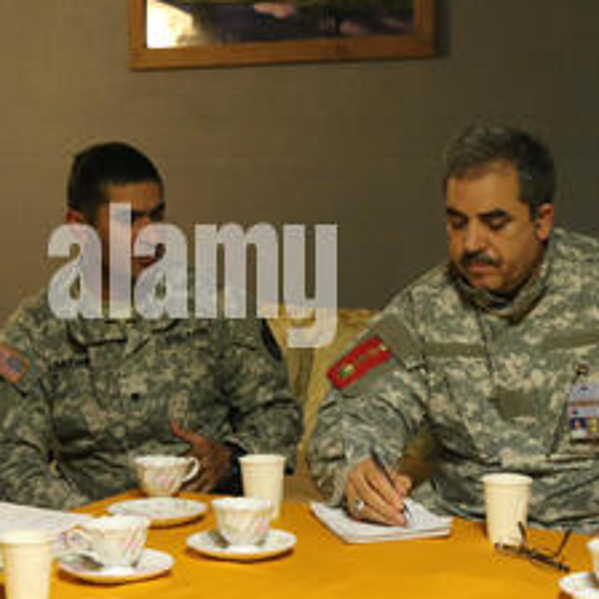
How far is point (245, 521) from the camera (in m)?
1.951
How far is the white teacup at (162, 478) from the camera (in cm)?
235.7
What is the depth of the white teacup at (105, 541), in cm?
183.1
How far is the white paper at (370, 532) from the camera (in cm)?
207.6
